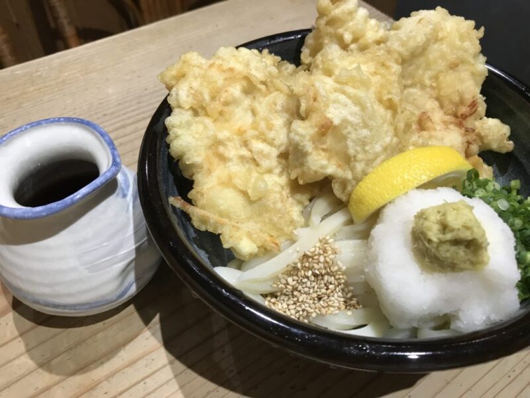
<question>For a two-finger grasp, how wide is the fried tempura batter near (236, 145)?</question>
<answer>about 57 mm</answer>
